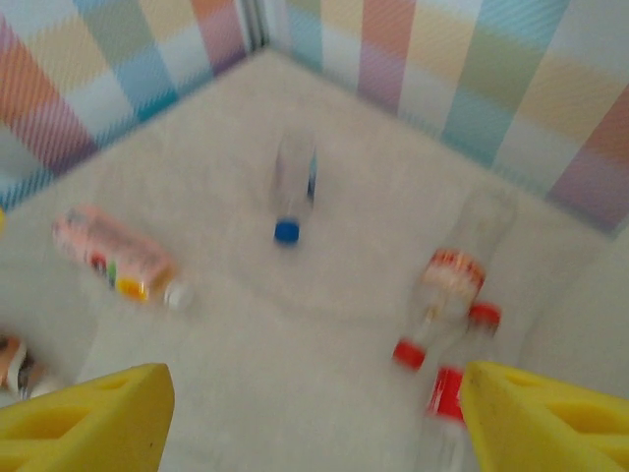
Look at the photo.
If the photo were rotated 180 degrees, would the white bottle cap at (178, 295) be to the right or left of the round cap at (287, 228)?
Right.

If a scanner read the photo column by column starting from the right, which would it reach first: the round cap at (287, 228) or the white bottle cap at (178, 295)?
The round cap.

